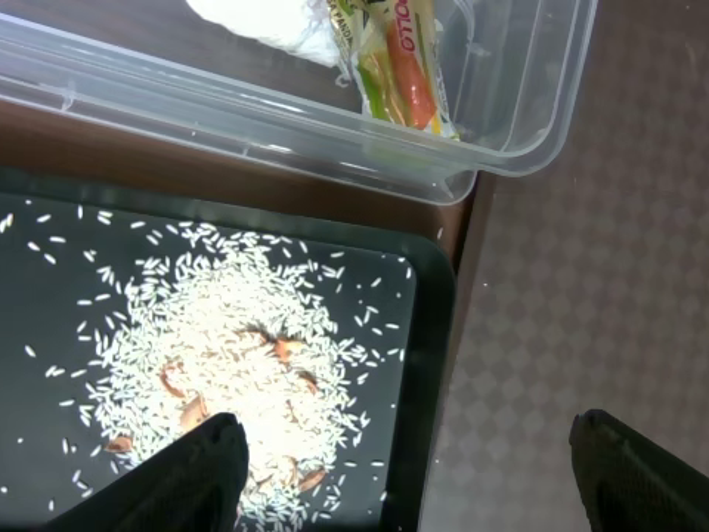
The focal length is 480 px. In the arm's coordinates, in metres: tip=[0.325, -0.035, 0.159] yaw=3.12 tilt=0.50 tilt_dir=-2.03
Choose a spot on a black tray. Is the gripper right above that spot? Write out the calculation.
Black tray: pixel (3, 294)
Spot straight below the gripper: (333, 329)
Offset right in the picture ≈ -0.153 m
Offset up in the picture ≈ 0.019 m
Picture right, in the arm's axes = (cos(yaw), sin(yaw)) = (cos(3.12), sin(3.12)) = (-1.000, 0.022)
Picture up, in the arm's axes = (-sin(yaw), cos(yaw)) = (-0.022, -1.000)
Move = offset right · picture right + offset up · picture up = -0.153 · (-1.000, 0.022) + 0.019 · (-0.022, -1.000) = (0.153, -0.022) m
New position = tip + move = (0.325, -0.035) + (0.153, -0.022) = (0.478, -0.057) m
Length of the move = √(0.153² + (-0.022)²) = 0.155 m
Lined up (within 0.02 m)? 0.155 ≥ 0.02, so no
